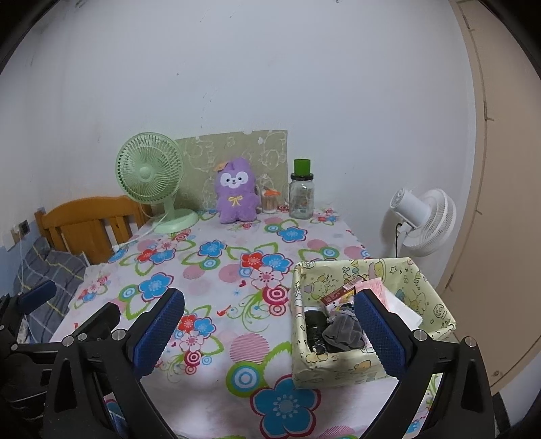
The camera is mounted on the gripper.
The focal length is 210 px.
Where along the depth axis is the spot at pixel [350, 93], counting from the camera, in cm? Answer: It's about 61.1 centimetres away.
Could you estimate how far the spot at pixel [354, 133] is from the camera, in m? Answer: Roughly 0.682 metres.
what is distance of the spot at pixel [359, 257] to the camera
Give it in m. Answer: 0.465 metres or so.
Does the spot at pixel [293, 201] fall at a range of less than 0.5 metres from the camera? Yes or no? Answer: No
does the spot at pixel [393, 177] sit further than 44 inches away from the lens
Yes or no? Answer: No
